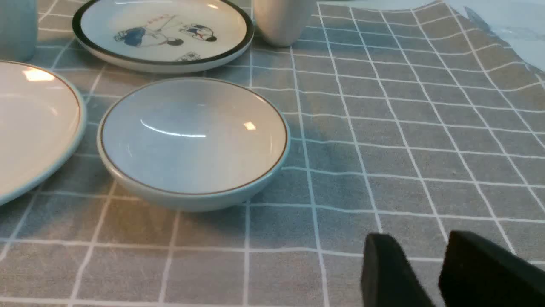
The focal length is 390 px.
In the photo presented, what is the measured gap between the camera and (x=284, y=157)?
10.35 inches

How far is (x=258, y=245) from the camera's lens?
0.867 feet

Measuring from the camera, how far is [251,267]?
25.2 cm

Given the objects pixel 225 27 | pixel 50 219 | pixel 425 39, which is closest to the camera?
pixel 50 219

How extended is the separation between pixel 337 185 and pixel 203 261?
126mm

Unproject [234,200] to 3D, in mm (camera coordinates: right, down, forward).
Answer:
(-29, 25, 244)

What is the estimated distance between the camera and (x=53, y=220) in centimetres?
25.7

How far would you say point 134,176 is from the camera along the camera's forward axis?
0.885 ft

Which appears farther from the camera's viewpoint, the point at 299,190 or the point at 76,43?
the point at 76,43

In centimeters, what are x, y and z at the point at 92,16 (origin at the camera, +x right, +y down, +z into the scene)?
(-21.1, -16.2, 43.6)

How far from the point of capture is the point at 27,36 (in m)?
0.375

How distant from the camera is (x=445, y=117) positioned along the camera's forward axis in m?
0.410

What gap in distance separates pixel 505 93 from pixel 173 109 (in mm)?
386

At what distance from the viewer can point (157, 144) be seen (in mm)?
304

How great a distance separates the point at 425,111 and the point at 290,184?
194 millimetres

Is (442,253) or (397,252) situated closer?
(397,252)

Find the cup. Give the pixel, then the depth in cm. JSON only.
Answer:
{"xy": [16, 26], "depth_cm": 36.0}

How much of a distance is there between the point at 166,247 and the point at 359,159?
18.1 cm

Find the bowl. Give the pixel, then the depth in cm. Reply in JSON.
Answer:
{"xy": [193, 141], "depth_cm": 31.5}
